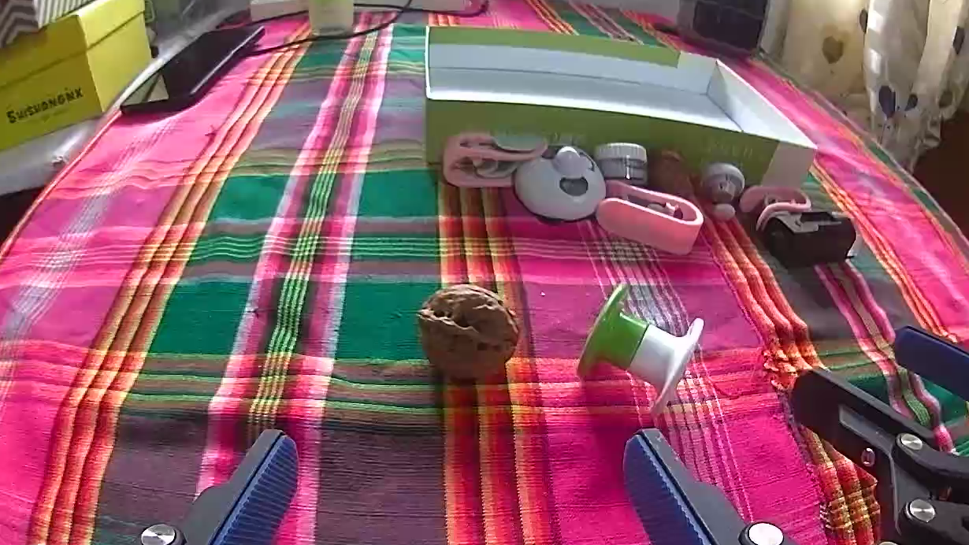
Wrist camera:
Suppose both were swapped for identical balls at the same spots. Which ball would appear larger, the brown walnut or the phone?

The brown walnut.

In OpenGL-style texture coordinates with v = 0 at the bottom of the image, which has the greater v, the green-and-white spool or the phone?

The phone.

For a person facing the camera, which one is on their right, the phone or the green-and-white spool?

The phone.

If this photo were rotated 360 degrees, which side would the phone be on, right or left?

Left.

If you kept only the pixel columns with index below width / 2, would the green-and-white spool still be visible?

No.

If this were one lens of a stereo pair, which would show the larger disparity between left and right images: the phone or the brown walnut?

The brown walnut.

